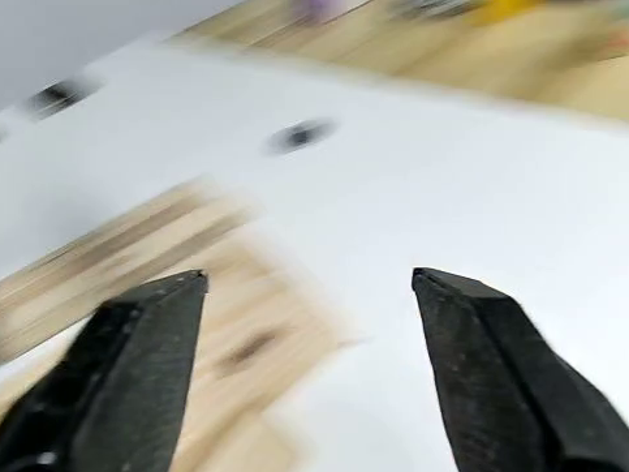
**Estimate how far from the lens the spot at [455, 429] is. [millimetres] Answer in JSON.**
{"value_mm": 76}

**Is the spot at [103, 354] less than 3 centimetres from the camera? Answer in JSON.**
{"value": false}

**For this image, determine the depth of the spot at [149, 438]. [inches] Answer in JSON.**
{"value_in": 2.6}

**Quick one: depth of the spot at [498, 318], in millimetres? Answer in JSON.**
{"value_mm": 67}

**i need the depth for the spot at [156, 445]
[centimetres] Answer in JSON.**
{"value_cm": 7.0}

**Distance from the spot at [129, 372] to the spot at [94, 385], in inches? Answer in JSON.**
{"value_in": 0.3}

